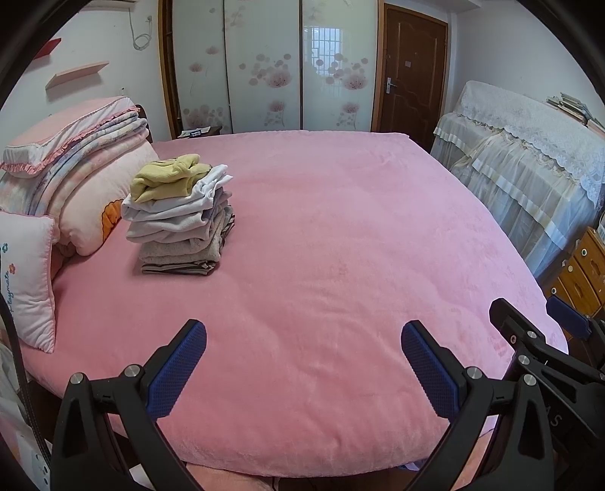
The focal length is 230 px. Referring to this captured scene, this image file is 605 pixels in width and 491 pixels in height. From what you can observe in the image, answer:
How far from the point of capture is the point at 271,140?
1.328 m

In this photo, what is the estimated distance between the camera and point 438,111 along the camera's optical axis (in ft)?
7.334

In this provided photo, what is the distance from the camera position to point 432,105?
2204 millimetres

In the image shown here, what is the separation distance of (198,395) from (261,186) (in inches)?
29.06

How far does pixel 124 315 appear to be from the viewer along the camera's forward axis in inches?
16.82

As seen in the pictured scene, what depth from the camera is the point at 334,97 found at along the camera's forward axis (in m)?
1.830

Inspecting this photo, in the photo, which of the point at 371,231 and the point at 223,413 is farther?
the point at 371,231

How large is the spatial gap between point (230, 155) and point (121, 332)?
41.91 inches

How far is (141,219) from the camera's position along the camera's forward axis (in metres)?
0.425

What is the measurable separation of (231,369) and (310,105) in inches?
88.92

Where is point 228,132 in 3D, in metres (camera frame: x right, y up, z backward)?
(-0.748, 1.270, -2.070)

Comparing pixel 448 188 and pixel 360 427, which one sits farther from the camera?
pixel 448 188

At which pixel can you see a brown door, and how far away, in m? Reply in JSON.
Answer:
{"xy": [410, 72], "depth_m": 1.945}

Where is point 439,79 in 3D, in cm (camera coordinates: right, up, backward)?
(176.3, 226.5, -192.8)

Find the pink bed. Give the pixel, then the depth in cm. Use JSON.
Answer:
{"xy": [321, 246], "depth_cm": 60.3}

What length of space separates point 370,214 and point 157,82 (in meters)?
2.359

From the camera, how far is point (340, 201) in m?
0.762

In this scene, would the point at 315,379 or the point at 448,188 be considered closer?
the point at 315,379

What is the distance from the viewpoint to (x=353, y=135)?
1402mm
